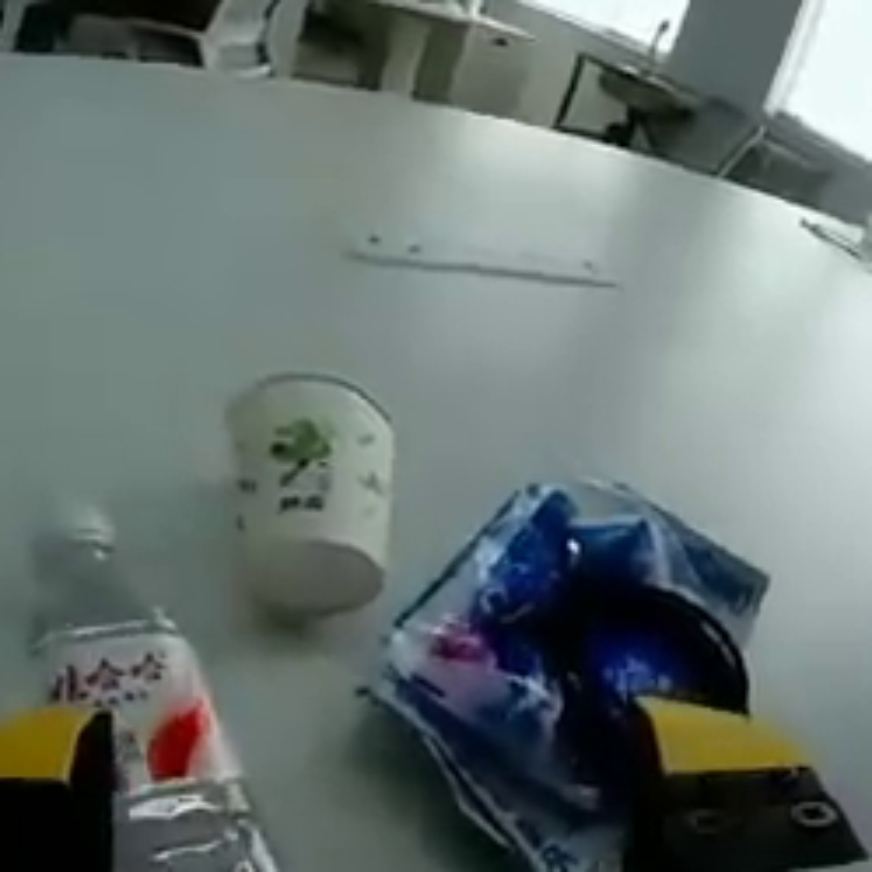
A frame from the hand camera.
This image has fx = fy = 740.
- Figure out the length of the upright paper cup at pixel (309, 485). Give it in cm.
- 9.5 centimetres
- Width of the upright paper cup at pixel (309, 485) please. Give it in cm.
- 5.9 centimetres
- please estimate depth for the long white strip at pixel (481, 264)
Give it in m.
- 0.614 metres
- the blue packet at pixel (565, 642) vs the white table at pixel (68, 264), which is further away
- The white table
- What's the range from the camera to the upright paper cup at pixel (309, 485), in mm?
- 260 millimetres
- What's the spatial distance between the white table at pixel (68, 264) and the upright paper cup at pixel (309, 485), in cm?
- 27.9 centimetres
